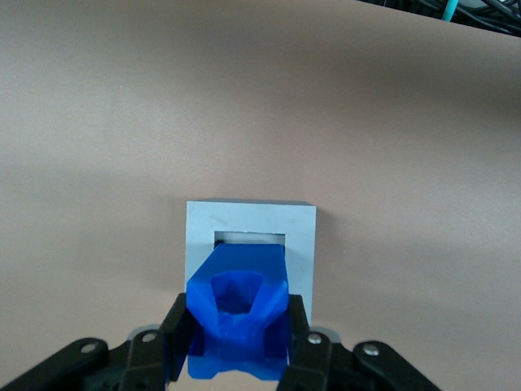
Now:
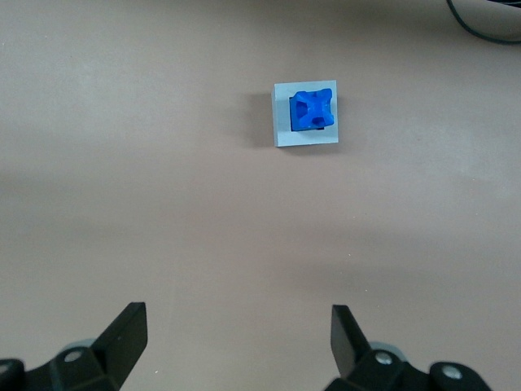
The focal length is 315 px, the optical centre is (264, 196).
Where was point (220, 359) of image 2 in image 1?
out of view
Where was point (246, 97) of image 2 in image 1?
[159, 204]
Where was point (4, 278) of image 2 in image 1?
out of view
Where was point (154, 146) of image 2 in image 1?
out of view
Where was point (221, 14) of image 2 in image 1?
[127, 64]
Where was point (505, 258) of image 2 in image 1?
out of view
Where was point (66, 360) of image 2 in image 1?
on the gripper
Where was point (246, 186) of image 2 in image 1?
hidden
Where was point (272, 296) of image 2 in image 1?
out of view
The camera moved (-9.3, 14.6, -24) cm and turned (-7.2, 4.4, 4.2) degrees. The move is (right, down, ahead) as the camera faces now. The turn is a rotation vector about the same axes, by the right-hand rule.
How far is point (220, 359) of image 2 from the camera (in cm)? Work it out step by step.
Same point in image 1: out of view, so can't triangulate
Depth ≈ 58.7 cm
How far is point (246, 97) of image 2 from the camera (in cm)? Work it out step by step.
Same point in image 1: (159, 204)
Lens distortion: small
Corrected for the turn = (159, 204) rotated by (7.2, -4.4, -4.2) degrees = (130, 173)
Shift in x = 130 − 246 = -116 px
Pixels from centre = 130 − 264 = -134 px
Depth = (focal length × move right − pixels from centre × move ahead) / shift = (315 × (-9.3) − (-134) × (-24)) / (-116) = (-2929.5 − 3216) / (-116) = -6145.5 / (-116) = 53.0 cm
